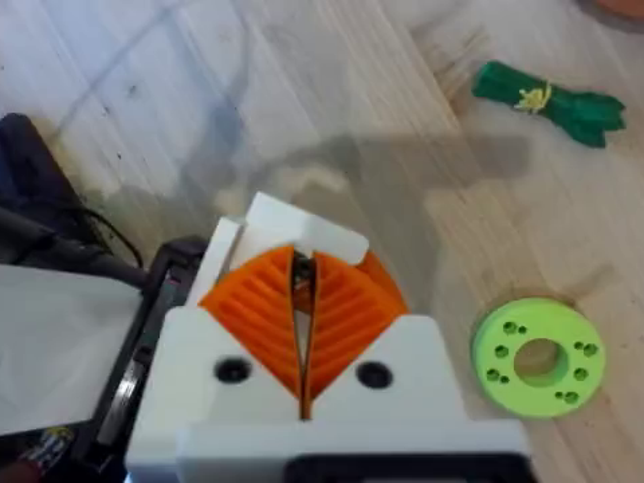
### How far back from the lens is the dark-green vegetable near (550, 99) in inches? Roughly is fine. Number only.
13

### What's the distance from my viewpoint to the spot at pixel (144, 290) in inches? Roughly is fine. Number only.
8

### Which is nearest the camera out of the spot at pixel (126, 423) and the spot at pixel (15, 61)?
spot at pixel (126, 423)

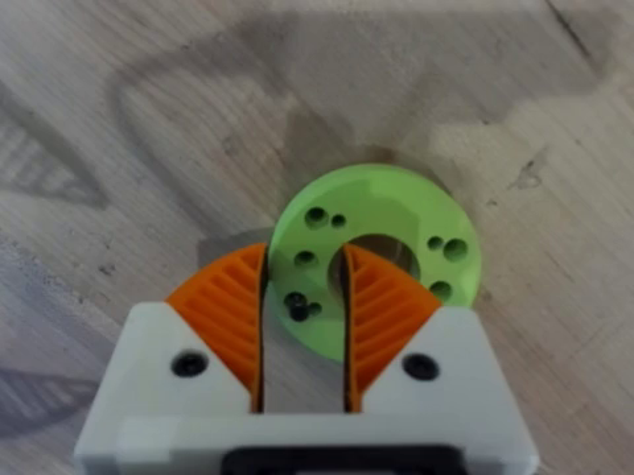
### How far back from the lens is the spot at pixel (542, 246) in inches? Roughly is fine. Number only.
9

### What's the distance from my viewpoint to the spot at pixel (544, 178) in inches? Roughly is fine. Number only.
8

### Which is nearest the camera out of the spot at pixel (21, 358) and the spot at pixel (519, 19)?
spot at pixel (519, 19)

